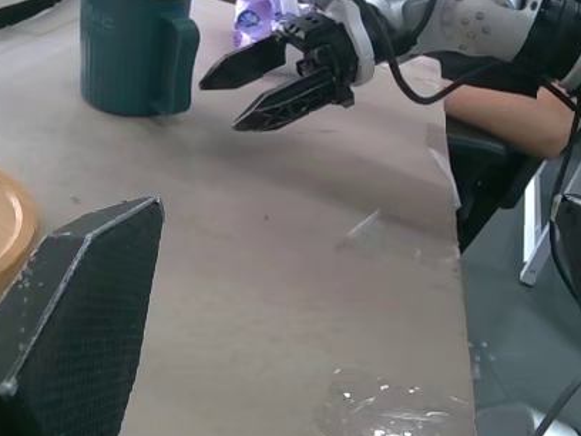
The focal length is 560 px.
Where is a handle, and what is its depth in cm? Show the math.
Pixel: (174, 97)
Opposite edges: (173, 113), (181, 18)
Size in the image = √((181 - 173)² + (113 - 18)²) = 95 px
Physical size ≈ 6.9 cm
Depth = focal length · physical size / size in the image = 560 · 6.9 / 95 = 40.7 cm
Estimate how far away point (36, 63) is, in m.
0.46
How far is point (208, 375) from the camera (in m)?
0.23
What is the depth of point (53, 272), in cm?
6.7
